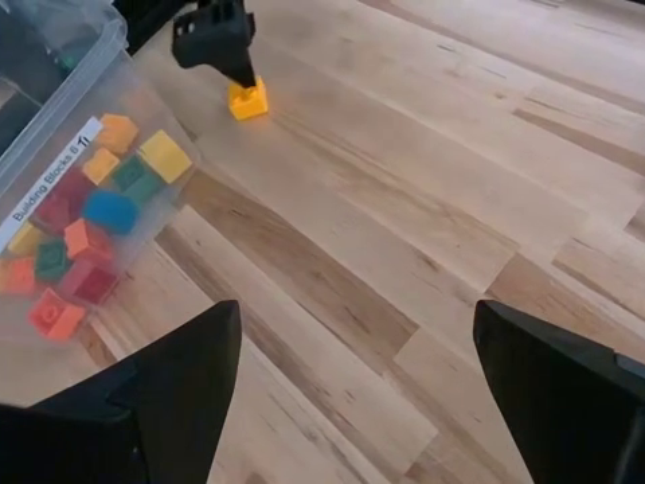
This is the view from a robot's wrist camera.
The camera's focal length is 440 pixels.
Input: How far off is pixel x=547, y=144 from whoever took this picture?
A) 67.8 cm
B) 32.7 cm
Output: B
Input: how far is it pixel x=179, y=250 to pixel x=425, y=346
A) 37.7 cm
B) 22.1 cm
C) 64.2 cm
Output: B
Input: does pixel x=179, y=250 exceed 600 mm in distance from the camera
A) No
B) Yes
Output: A
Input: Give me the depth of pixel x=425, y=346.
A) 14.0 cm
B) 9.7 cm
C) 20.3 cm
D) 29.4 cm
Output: D
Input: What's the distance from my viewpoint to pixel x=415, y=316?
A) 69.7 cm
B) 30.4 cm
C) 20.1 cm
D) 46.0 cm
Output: B
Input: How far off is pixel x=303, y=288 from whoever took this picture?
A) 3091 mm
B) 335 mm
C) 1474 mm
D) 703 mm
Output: B
